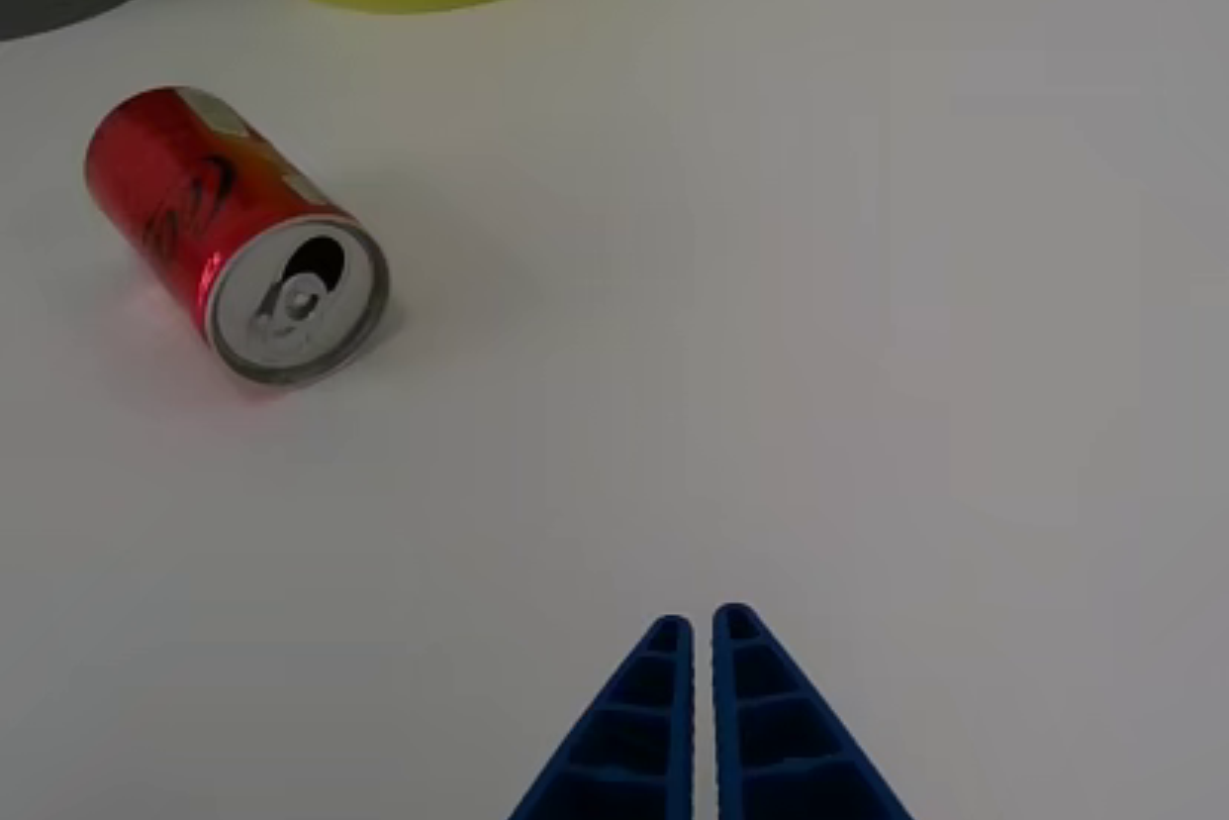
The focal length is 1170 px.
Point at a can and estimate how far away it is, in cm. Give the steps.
Location: (236, 233)
Opposite edges: (170, 293), (294, 169)
Apparent size = sqrt((294 - 170)^2 + (293 - 169)^2) = 175 px
Physical size ≈ 4.7 cm
Depth = focal length * physical size / apparent size = 1170 * 4.7 / 175 = 31.4 cm
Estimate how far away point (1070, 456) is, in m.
0.299
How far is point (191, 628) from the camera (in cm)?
26.7
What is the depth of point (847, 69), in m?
0.462
